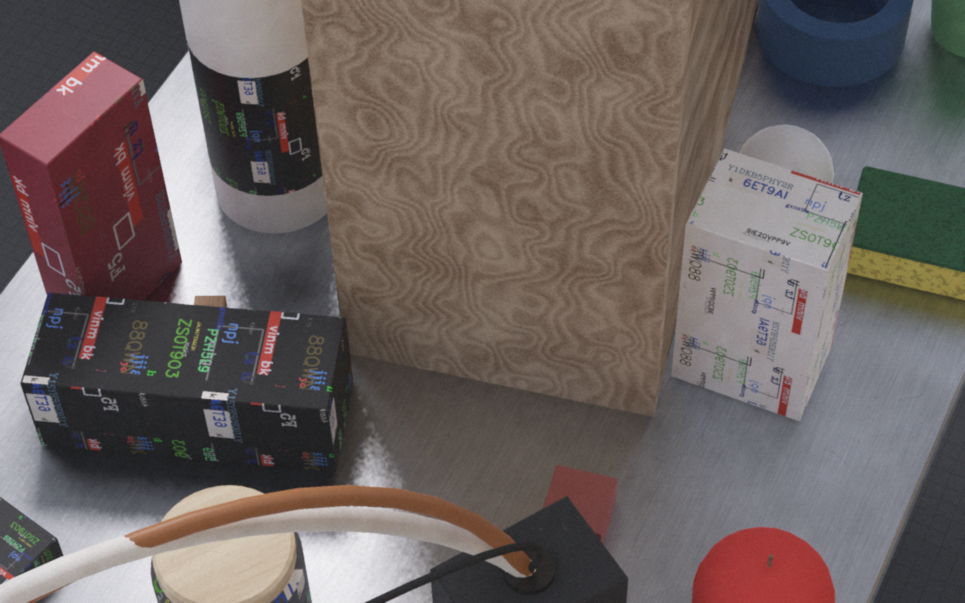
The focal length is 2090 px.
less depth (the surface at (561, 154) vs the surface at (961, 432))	surface at (561, 154)
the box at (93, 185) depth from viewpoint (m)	1.28
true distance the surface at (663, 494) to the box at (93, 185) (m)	0.40
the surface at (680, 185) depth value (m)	1.43
